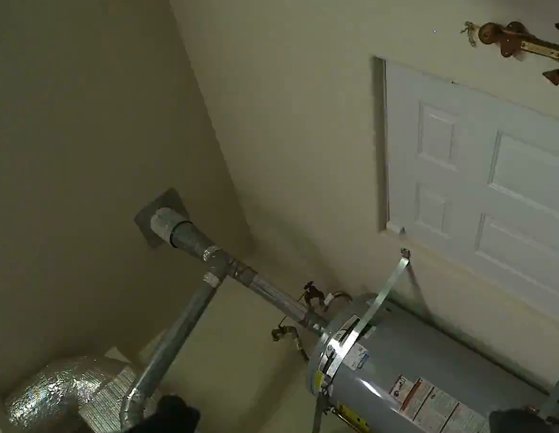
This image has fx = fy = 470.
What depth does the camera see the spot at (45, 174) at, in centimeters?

around 210.7cm

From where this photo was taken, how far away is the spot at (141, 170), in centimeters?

around 245.6cm

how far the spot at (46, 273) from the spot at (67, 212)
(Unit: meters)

around 0.323m

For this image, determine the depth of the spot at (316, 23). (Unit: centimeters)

around 163.8cm

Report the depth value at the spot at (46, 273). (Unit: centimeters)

around 228.3cm

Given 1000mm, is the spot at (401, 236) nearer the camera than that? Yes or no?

no

